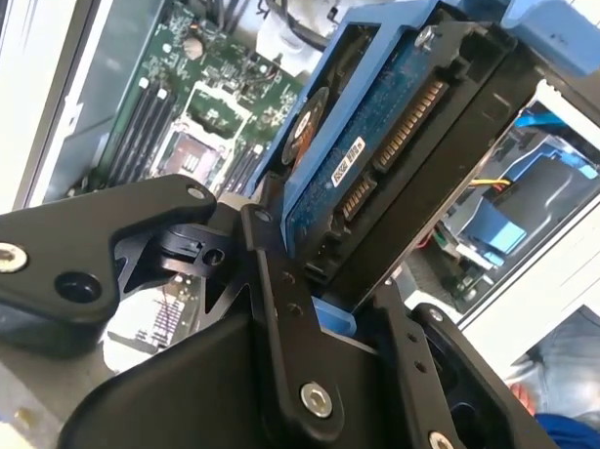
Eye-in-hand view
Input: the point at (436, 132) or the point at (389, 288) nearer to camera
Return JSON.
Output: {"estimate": "point at (436, 132)"}
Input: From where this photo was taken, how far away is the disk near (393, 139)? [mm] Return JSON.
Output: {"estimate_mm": 97}
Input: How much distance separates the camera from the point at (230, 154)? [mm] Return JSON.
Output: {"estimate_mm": 452}
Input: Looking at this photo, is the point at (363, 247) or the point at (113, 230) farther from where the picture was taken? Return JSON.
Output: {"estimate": "point at (363, 247)"}
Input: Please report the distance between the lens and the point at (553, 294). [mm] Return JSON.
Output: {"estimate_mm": 591}
